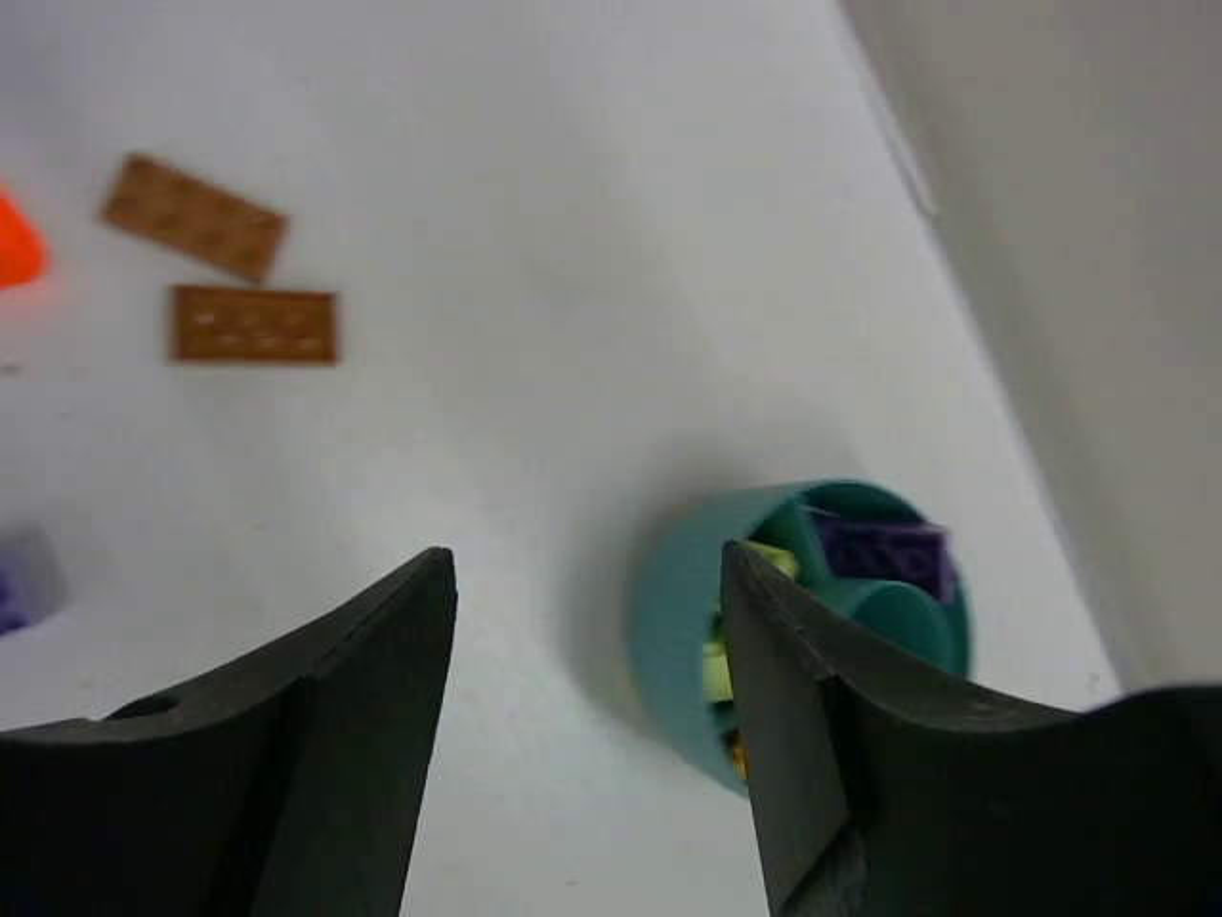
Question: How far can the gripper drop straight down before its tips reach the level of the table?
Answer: The fingertips are 21.3 centimetres off the table.

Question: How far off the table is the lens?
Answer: The lens's height over the table is 35.1 centimetres.

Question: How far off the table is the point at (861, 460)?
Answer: Relative to the table, the height of the point at (861, 460) is 0.0 centimetres.

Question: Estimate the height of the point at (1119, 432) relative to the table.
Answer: Relative to the table, the height of the point at (1119, 432) is 4.2 centimetres.

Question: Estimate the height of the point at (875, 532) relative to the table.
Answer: Relative to the table, the height of the point at (875, 532) is 8.7 centimetres.

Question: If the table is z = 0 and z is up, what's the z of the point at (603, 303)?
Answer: Relative to the table, the height of the point at (603, 303) is 0.0 centimetres.

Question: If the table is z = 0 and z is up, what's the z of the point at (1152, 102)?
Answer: Measured up from the table, the point at (1152, 102) is at 13.0 centimetres.

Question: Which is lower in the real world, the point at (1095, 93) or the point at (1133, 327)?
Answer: Of the point at (1095, 93) and the point at (1133, 327), the point at (1133, 327) is lower.

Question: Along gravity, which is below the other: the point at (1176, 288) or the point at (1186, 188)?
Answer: The one that's lower is the point at (1176, 288).

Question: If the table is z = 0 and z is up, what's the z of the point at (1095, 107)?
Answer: Relative to the table, the height of the point at (1095, 107) is 10.4 centimetres.

